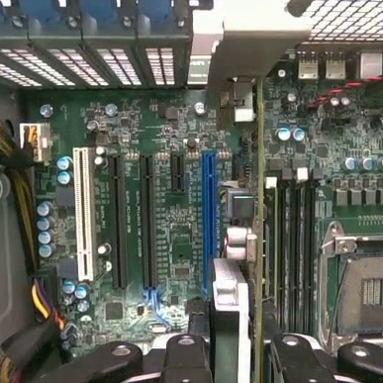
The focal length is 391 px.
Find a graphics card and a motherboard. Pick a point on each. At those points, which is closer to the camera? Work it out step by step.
Graphics card: pixel (230, 332), depth: about 12.4 cm
Motherboard: pixel (179, 259), depth: about 26.7 cm
Depths: 12.4 < 26.7
Closer to the camera: graphics card
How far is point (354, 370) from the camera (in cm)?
9.6
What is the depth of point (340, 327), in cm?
27.6
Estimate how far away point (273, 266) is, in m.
0.268
